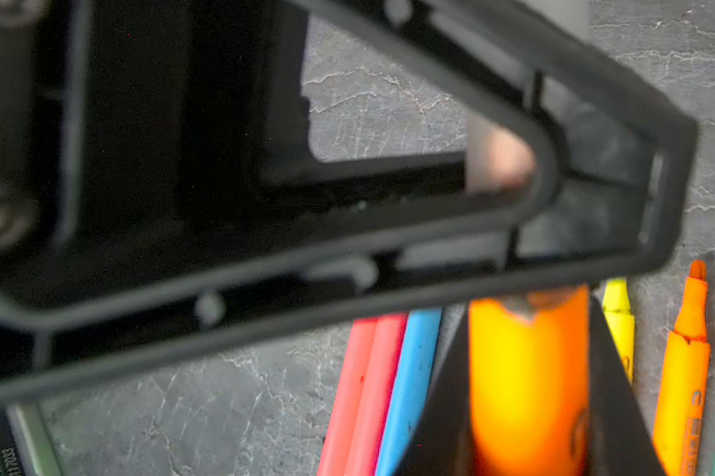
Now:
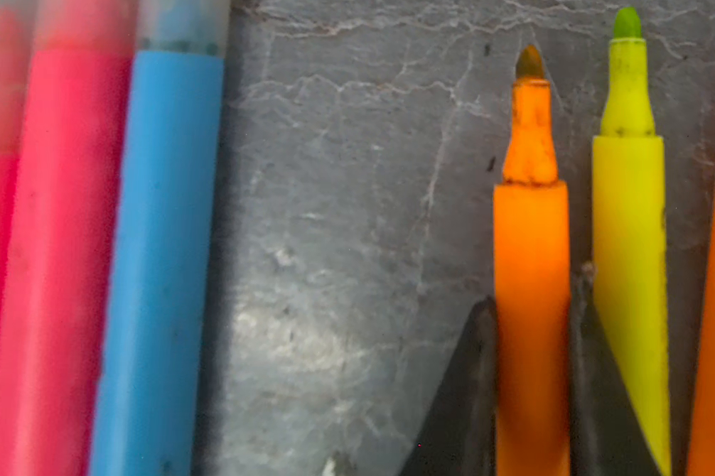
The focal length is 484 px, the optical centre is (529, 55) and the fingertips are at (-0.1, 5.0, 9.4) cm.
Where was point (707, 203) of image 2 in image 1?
[662, 366]
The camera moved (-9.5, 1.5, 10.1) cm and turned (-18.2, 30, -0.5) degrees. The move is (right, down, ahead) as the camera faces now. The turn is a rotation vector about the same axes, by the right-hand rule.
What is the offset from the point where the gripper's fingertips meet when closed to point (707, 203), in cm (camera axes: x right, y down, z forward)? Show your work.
In image 1: (662, 366)
Lens distortion: small
Corrected for the turn = (662, 366) rotated by (18.2, -30, 0.5) degrees = (398, 178)
Disparity in x = 398 - 707 = -309 px
Pixels from centre = 398 - 529 = -131 px
Depth = (focal length · move right - pixels from centre · move ahead) / disparity = (484 · (-9.5) - (-131) · 10.1) / (-309) = (-4598 - (-1323.1)) / (-309) = -3274.9 / (-309) = 10.6 cm
Right of the camera ≈ 3.9 cm
Down from the camera ≈ 3.0 cm
From the fingertips = (right, down, depth) - fingertips = (3.9, 3.0, 10.6) - (-0.1, 5.0, 9.4) = (4.0, -2.0, 1.2) cm
Between the fingers? no
